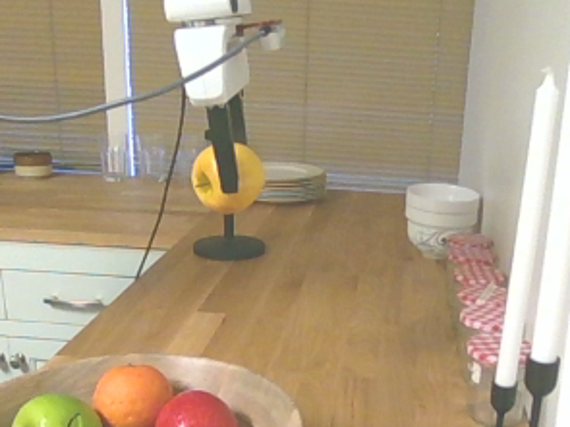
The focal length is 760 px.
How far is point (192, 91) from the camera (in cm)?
74.2
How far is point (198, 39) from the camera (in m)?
0.73
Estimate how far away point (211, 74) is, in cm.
73.6
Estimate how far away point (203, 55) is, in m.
0.73
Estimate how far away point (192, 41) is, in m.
0.73
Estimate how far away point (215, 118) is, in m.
0.80
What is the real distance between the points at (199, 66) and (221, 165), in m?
0.12
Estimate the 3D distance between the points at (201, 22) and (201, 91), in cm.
6.6
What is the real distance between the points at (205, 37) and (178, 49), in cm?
2.9
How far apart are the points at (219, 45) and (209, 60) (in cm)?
1.7
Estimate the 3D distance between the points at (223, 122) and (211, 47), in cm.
9.1
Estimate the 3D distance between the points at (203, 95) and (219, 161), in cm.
9.3
